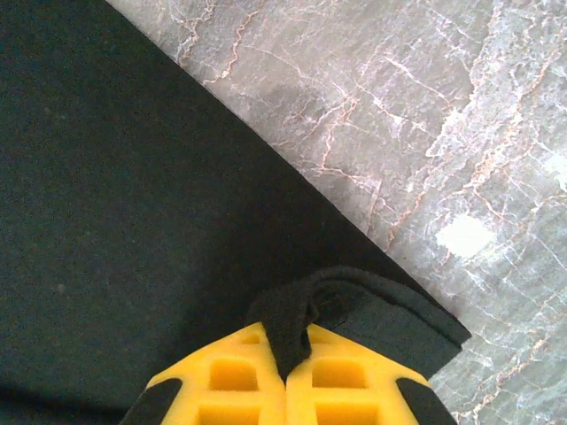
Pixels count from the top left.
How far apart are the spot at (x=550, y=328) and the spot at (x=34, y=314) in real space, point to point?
approx. 23.4 cm
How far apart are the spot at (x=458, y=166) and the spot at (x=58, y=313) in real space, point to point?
approx. 18.3 cm
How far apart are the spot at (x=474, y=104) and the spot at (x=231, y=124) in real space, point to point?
approx. 9.3 cm
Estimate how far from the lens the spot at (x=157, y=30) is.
approx. 12.5 cm
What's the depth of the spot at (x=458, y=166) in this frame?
approx. 13.8 cm
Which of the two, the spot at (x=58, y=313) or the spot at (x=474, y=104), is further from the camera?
the spot at (x=58, y=313)
